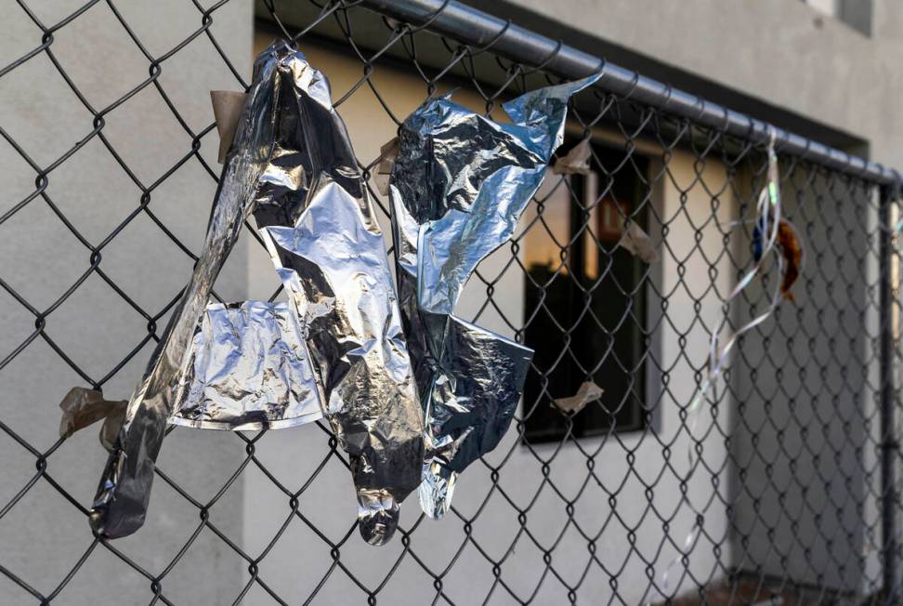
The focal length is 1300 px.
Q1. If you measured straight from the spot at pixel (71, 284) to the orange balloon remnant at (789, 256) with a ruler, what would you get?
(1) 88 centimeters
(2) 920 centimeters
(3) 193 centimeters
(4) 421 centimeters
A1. (1) 88 centimeters

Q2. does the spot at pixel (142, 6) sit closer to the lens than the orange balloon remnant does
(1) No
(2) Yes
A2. (2) Yes

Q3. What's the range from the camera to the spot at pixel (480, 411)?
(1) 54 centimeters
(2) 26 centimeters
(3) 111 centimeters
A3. (3) 111 centimeters

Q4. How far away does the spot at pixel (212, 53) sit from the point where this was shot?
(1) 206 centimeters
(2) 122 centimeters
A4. (2) 122 centimeters

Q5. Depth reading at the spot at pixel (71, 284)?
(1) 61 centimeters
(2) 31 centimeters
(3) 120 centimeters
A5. (3) 120 centimeters

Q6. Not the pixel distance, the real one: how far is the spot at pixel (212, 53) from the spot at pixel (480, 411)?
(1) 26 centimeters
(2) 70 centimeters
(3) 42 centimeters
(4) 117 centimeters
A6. (3) 42 centimeters

